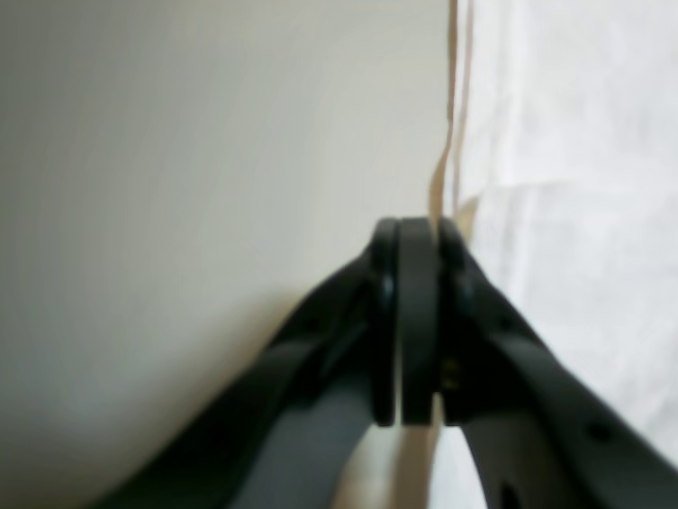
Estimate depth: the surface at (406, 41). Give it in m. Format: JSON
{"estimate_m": 0.176}
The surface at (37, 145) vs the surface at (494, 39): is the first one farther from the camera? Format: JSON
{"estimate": true}
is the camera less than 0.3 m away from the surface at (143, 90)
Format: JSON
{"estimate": true}
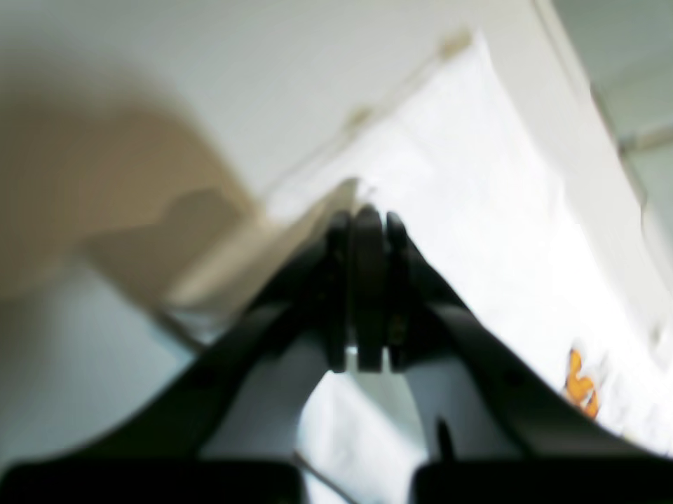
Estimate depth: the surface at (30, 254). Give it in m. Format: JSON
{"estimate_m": 0.108}
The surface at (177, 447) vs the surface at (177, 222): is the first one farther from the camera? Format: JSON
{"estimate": false}
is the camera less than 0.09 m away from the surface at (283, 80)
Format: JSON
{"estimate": false}
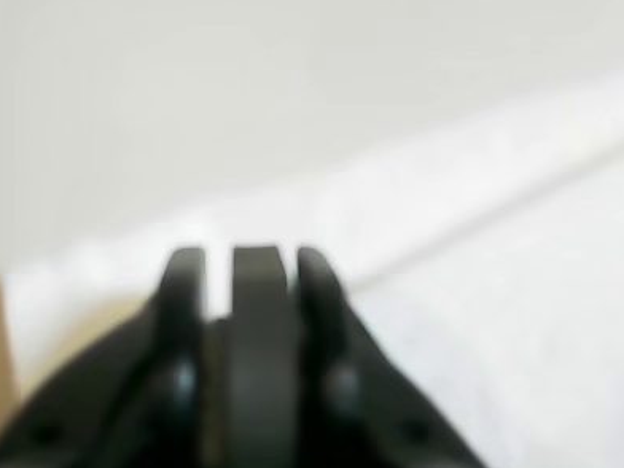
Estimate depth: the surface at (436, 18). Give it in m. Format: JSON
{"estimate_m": 0.146}
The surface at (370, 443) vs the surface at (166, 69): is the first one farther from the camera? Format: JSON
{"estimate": false}
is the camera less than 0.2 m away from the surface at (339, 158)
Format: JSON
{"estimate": true}
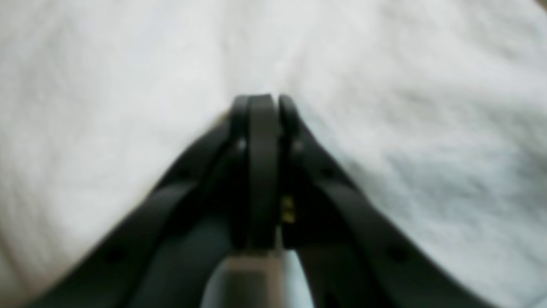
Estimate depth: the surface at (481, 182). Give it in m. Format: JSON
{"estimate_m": 0.129}
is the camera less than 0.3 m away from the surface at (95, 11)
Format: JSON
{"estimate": true}
